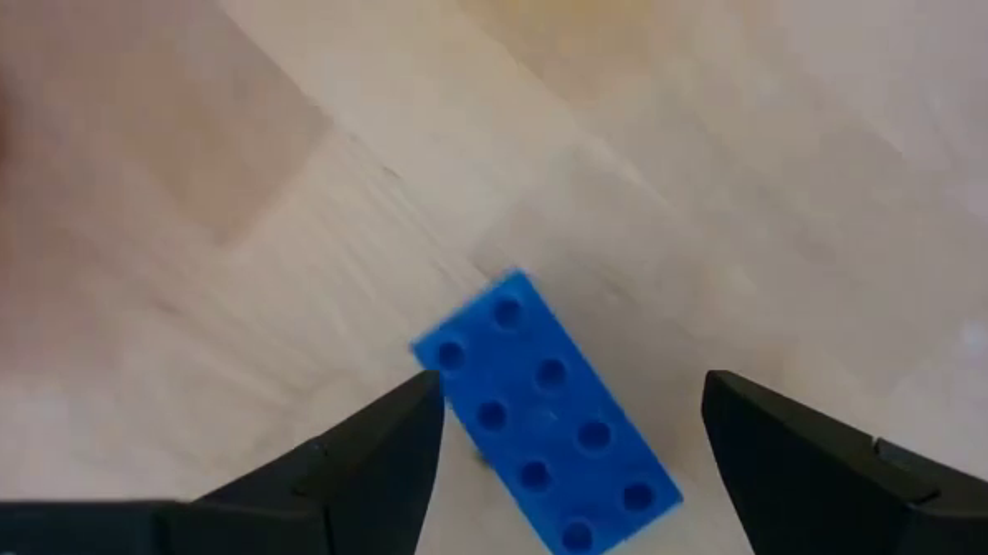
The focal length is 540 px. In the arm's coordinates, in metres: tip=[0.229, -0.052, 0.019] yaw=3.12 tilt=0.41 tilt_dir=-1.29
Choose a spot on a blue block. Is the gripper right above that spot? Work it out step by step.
Blue block: at (544, 420)
Where the gripper would land: (574, 386)
Error right in the image ≈ -0.006 m
Error up in the image ≈ -0.007 m
Image right, in the arm's axes = (cos(yaw), sin(yaw)) = (cos(3.12), sin(3.12)) = (-1.000, 0.022)
Image up, in the arm's axes = (-sin(yaw), cos(yaw)) = (-0.022, -1.000)
Move = error right × image right + error up × image up = -0.006 × (-1.000, 0.022) + (-0.007) × (-0.022, -1.000) = (0.006, 0.007) m
Target = tip + move = (0.229, -0.052) + (0.006, 0.007) = (0.235, -0.045) m
Distance to move = √(0.006² + 0.007²) = 0.009 m
Lined up (within 0.02 m)? 0.009 < 0.02, so yes
